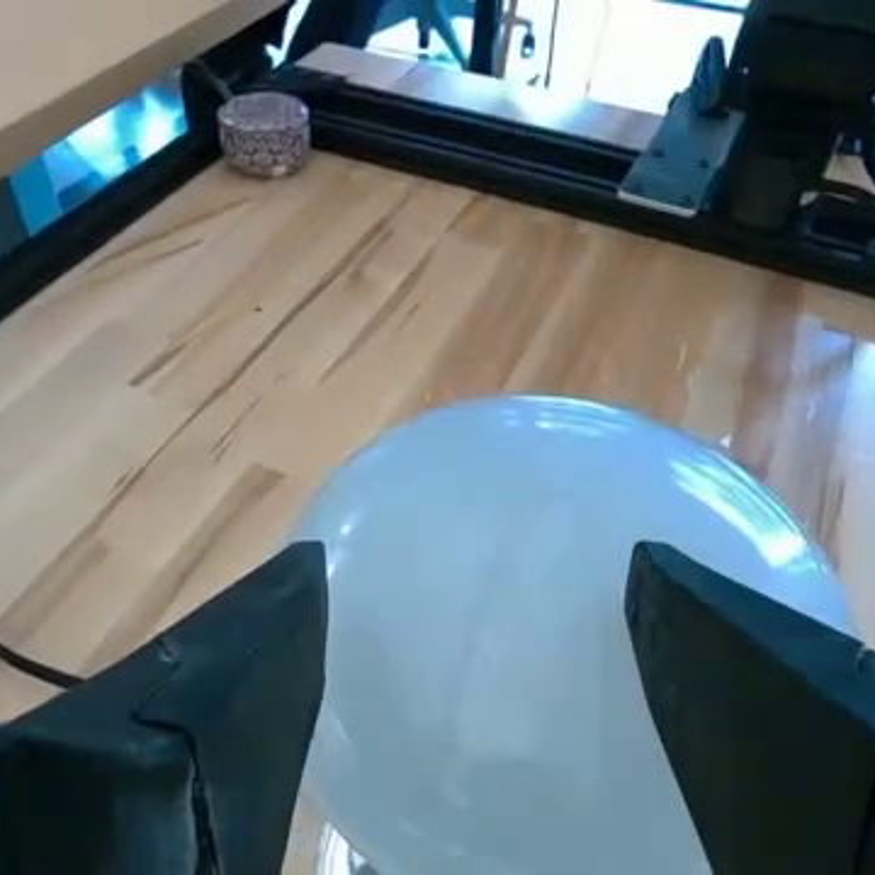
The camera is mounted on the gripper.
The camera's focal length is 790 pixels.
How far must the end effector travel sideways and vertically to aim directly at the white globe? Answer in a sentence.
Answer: Aligning the claw with the white globe in the tool frame takes 0.002 m right and 0.032 m down.
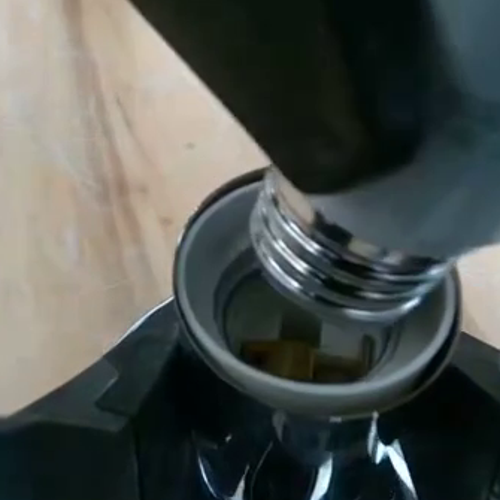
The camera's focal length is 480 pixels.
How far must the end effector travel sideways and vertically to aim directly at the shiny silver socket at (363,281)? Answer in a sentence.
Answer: Aligning the claw with the shiny silver socket at (363,281) in the tool frame takes 0.005 m right and 0.029 m up.
